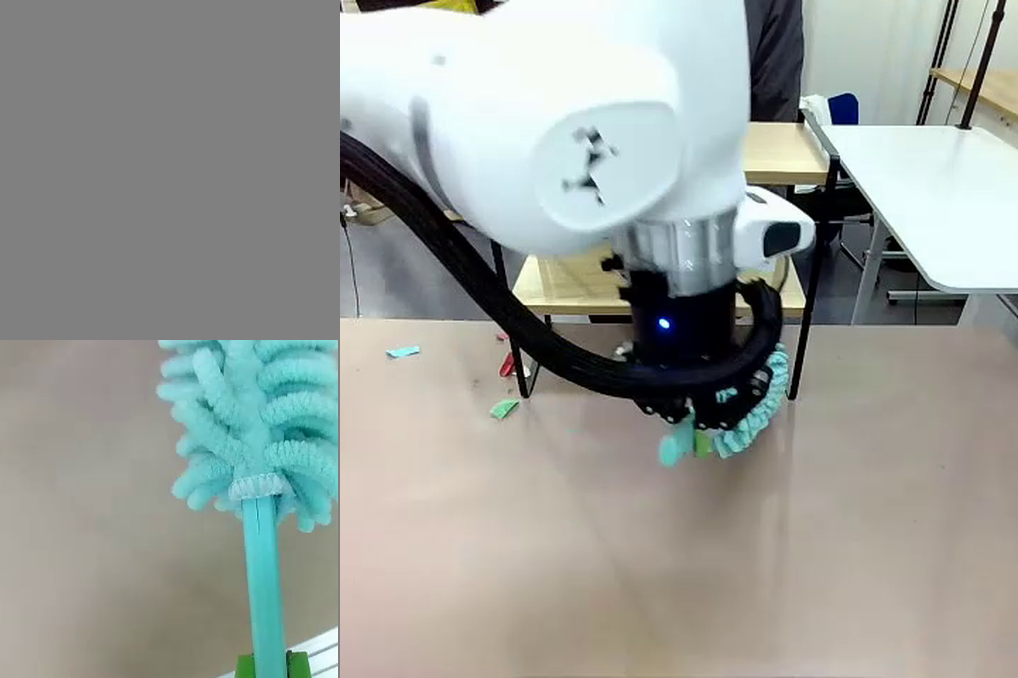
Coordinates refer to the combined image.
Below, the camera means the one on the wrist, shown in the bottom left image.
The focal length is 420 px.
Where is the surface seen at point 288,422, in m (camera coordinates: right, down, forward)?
(0.031, -0.024, 0.108)

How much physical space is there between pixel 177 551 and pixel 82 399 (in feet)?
0.491

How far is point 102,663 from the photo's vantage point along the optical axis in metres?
0.384

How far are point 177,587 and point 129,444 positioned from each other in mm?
127

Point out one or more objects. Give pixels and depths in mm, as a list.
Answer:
- teal chenille duster (258, 390): 108 mm

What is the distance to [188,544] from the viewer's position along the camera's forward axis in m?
0.346

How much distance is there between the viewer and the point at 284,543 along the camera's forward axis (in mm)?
334

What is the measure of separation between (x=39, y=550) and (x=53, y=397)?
0.134 meters

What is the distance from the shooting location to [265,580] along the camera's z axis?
112mm

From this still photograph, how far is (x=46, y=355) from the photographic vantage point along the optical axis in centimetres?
33.3

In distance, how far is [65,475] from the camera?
351 mm

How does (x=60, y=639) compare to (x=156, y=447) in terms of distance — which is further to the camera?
(x=60, y=639)

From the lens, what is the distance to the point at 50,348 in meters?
0.331

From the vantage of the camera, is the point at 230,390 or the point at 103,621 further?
the point at 103,621

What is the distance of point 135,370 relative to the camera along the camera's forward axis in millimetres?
325

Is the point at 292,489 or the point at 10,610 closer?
the point at 292,489

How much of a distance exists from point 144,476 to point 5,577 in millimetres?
169

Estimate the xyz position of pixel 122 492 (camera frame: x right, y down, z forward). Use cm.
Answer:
(-3.8, -1.4, 34.6)
